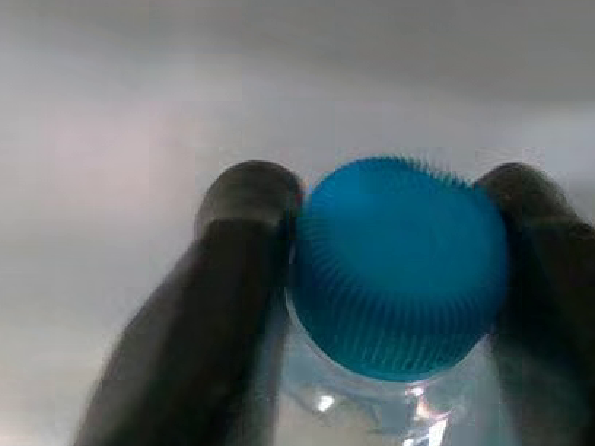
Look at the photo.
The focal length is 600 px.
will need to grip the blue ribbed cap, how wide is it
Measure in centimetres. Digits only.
2.8

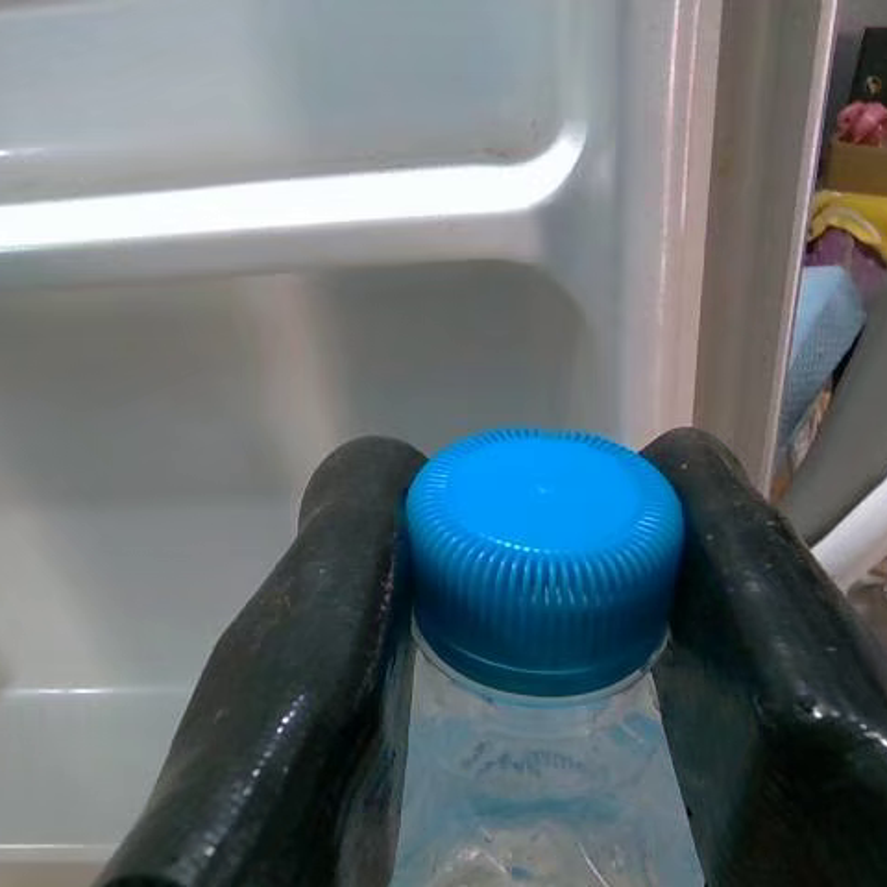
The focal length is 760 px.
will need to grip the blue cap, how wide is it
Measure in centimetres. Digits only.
2.6

